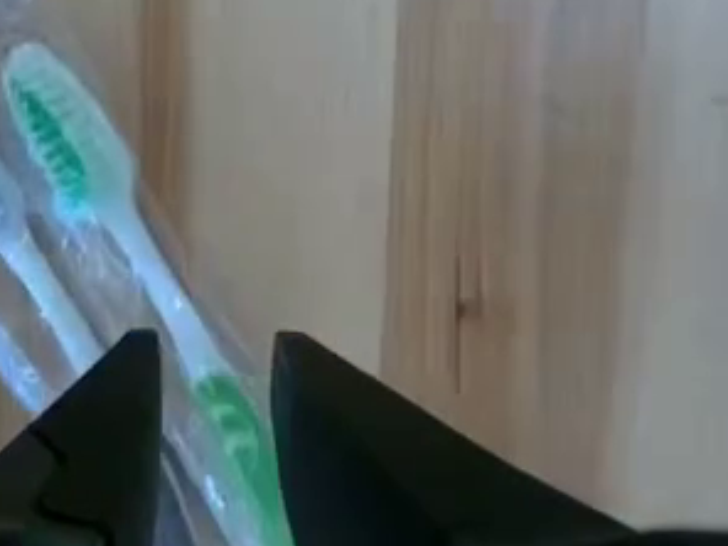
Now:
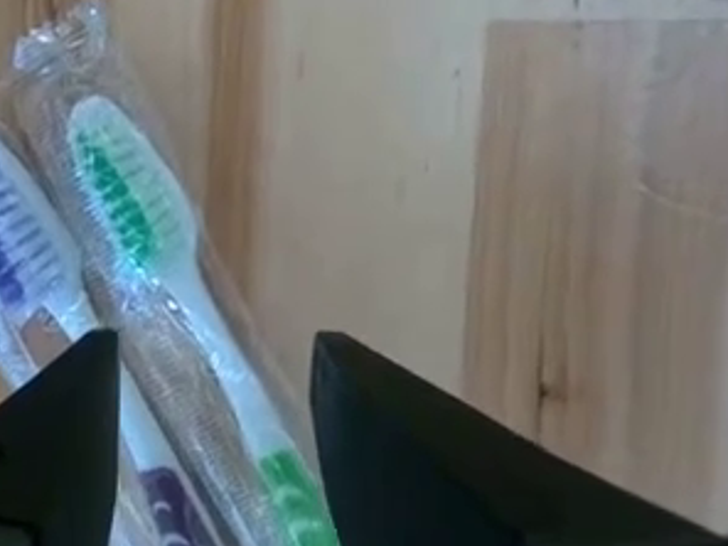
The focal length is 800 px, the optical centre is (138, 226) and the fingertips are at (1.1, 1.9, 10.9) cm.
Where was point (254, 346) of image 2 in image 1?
[188, 274]
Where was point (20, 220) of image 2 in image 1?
out of view
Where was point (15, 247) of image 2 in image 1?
out of view
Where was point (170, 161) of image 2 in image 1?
[103, 102]
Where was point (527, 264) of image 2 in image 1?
[443, 190]
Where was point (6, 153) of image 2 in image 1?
out of view
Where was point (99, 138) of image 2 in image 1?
[33, 83]
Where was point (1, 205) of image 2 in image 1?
out of view
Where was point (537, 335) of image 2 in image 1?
[454, 256]
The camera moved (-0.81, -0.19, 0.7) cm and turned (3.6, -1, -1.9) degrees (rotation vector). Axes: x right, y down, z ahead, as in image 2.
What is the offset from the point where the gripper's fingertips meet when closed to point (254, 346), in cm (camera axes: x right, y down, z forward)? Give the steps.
In image 1: (188, 274)
Lens distortion: small
With the camera's turn undone = (188, 274) rotated by (-3.6, 1, 1.9) degrees = (200, 327)
Disparity in x = 200 - 254 = -54 px
Pixels from centre = 200 - 138 = 62 px
Depth = (focal length * move right - pixels from centre * move ahead) / disparity = (800 * (-0.81) - 62 * 0.7) / (-54) = (-648 - 43.4) / (-54) = -691.4 / (-54) = 12.8 cm
Right of the camera = (x - centre x) * depth / focal length = (254 - 138) * 12.8 / 800 = 1.9 cm
Down from the camera = (y - centre y) * depth / focal length = (346 - 226) * 12.8 / 800 = 1.9 cm
Offset = (right, down, depth) - fingertips = (1.9, 1.9, 12.8) - (1.1, 1.9, 10.9) = (0.8, 0.0, 1.9) cm
Would the fingertips close on that exact spot? no
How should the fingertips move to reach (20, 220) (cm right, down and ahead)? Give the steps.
In image 1: out of view, so can't triangulate
Depth ≈ 13.4 cm
Right of the camera = (x - centre x) * depth / focal length = (20 - 138) * 13.4 / 800 = -2.0 cm
Down from the camera = (y - centre y) * depth / focal length = (220 - 226) * 13.4 / 800 = -0.1 cm
Offset = (right, down, depth) - fingertips = (-2.0, -0.1, 13.4) - (1.1, 1.9, 10.9) = (-3.1, -2.0, 2.5) cm
Would the fingertips close on that exact spot? no
